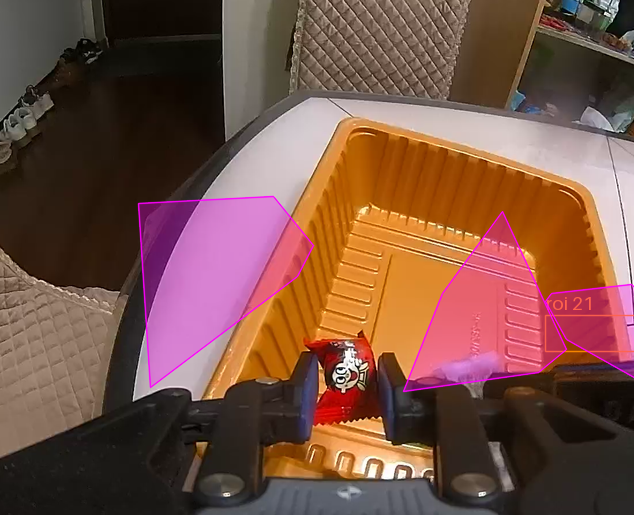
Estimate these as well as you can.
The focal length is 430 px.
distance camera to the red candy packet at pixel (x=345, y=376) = 0.14 m
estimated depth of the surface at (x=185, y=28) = 2.47 m
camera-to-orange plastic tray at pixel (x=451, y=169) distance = 0.32 m
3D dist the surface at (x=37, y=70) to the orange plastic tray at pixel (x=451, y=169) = 2.51 m
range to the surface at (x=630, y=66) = 1.03 m
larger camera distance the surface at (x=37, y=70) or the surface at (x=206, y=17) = the surface at (x=206, y=17)
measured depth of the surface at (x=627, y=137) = 0.56 m
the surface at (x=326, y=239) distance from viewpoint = 0.28 m
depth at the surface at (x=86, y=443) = 0.07 m
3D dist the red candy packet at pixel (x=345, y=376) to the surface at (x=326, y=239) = 0.15 m
